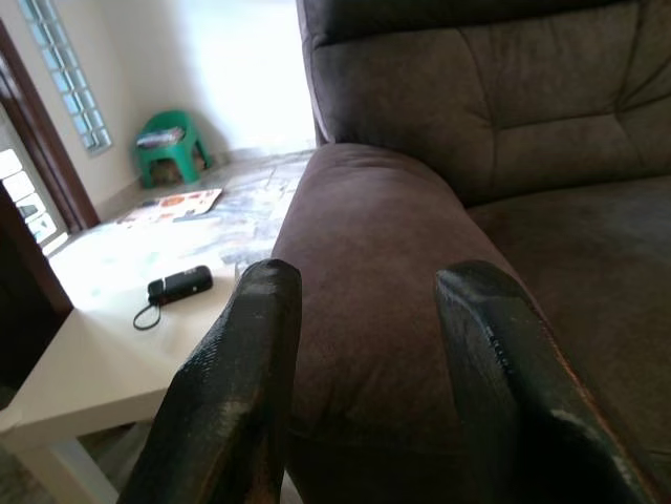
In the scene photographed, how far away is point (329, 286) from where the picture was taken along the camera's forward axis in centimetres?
33.2

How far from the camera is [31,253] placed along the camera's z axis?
0.778 metres

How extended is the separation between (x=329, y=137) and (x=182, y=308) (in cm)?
41.2

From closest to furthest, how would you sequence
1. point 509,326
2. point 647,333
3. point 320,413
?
point 509,326, point 320,413, point 647,333

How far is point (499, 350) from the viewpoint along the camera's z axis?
6.3cm

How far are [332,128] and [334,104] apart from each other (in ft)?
0.143

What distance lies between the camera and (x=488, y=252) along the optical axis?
0.423m

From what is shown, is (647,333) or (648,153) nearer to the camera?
(647,333)

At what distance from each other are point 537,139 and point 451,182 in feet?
0.555

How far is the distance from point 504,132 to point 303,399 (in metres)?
0.637

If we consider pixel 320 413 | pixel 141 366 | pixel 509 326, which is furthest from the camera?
pixel 141 366

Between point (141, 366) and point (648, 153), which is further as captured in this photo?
point (648, 153)

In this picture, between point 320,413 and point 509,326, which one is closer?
point 509,326

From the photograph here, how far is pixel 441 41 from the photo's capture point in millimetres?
722

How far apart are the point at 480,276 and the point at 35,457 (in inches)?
29.85

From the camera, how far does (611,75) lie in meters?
0.745

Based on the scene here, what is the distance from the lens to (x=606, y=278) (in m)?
0.471

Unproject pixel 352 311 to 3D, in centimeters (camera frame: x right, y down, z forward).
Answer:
(1.3, 4.6, 30.5)

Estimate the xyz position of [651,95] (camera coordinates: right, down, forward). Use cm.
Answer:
(57.4, -27.5, 76.0)

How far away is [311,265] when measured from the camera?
14.39 inches

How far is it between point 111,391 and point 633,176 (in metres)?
0.953

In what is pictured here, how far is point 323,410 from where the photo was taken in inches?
11.27

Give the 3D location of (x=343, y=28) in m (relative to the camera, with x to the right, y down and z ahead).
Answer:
(0.014, -0.381, 0.736)
